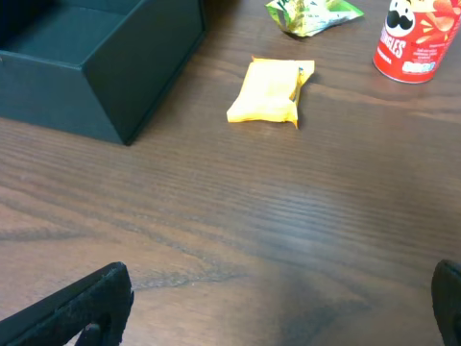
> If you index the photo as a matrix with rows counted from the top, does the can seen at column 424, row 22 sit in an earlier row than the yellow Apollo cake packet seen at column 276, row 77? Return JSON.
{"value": "yes"}
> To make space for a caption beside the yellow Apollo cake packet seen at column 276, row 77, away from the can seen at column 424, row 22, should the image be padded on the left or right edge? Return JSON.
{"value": "left"}
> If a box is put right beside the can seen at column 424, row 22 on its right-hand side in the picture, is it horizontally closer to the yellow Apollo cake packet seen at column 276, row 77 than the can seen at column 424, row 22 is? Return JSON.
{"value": "no"}
